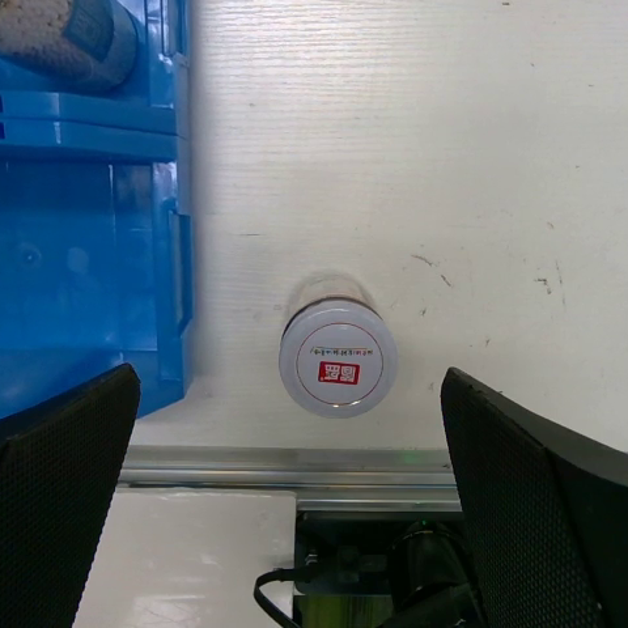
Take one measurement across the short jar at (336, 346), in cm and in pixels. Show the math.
Real size ~ 5.9 cm
Edges: (282, 341), (396, 352)
Size in the image = sqrt((396 - 282)**2 + (352 - 341)**2) = 115 px
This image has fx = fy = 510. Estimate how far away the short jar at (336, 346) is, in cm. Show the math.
Distance from the camera = focal length * real size / size in the image = 510 * 5.9 / 115 = 26.2 cm
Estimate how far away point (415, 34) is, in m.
0.31
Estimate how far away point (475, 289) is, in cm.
35.0
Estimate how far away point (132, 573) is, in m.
0.40
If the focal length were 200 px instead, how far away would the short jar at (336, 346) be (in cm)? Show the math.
Distance from the camera = focal length * real size / size in the image = 200 * 5.9 / 115 = 10.3 cm
